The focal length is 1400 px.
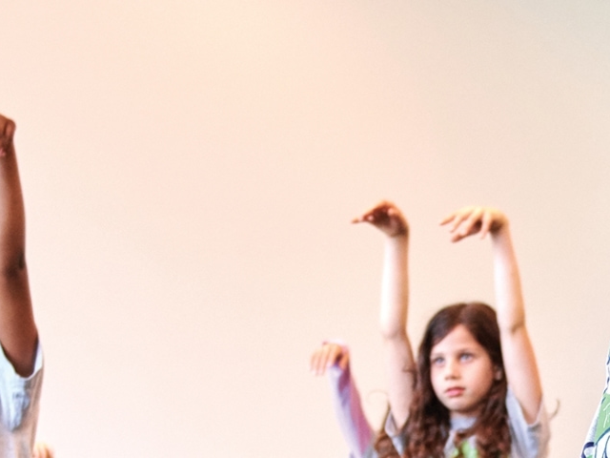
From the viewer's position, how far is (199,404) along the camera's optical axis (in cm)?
511

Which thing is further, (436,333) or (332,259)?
(332,259)

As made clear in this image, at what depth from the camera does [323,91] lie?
209 inches

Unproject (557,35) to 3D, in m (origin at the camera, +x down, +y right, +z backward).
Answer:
(-0.78, 1.01, -5.54)

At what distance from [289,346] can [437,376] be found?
1490mm

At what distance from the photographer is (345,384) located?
4.12 meters

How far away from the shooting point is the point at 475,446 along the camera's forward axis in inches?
143

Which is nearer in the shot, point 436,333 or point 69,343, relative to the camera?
point 436,333

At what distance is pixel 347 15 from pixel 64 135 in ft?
3.73

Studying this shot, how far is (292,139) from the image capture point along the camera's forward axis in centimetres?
527

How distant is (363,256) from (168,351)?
2.59 ft

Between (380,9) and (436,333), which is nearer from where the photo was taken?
(436,333)

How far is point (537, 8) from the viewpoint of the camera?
5541 mm

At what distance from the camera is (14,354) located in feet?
10.3

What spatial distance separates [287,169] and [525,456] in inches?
76.6

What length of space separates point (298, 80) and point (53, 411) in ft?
4.84

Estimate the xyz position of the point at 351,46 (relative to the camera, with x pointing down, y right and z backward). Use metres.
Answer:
(-0.70, 0.18, -5.36)

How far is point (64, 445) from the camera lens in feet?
16.6

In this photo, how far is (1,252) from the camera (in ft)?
9.90

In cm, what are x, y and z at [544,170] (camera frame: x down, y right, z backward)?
(-23, 94, -547)

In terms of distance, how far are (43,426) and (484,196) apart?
5.97 feet
